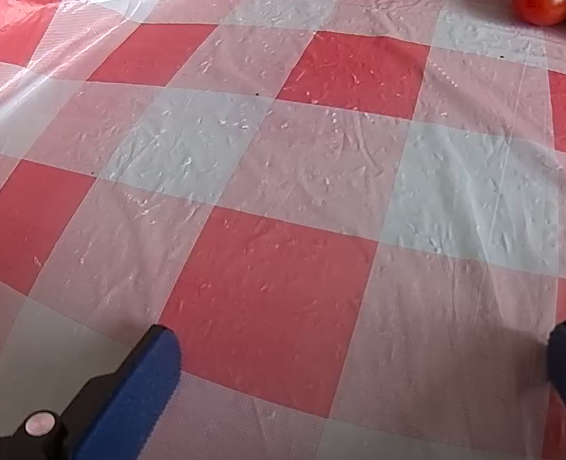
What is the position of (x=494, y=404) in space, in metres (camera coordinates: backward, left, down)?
(-0.097, -0.052, 0.046)

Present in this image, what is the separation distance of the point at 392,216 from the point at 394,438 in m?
0.067

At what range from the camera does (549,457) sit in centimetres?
8.6

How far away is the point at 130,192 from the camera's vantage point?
15.8 cm

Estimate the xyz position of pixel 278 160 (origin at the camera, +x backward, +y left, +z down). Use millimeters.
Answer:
(-155, 2, -25)

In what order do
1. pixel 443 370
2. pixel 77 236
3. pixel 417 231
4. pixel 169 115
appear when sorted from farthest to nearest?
1. pixel 169 115
2. pixel 77 236
3. pixel 417 231
4. pixel 443 370

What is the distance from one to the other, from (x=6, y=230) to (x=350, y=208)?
141 millimetres

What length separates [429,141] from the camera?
14.9 cm

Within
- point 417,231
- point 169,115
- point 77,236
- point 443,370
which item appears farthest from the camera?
point 169,115

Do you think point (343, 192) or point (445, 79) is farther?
point (445, 79)

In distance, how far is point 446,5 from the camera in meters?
0.203

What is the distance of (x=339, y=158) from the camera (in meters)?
0.151

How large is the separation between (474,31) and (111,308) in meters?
0.199

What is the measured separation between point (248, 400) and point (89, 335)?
0.056 m

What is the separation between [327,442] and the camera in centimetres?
10.1

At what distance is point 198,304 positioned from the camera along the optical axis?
0.128 m

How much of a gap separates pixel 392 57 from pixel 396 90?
2.4cm

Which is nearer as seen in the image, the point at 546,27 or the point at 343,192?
the point at 343,192

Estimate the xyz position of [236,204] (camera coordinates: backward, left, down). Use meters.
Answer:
(-0.147, 0.015, -0.008)

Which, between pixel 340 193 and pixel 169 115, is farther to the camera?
pixel 169 115

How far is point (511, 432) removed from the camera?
9.2cm

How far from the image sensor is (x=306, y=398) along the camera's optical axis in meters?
0.108
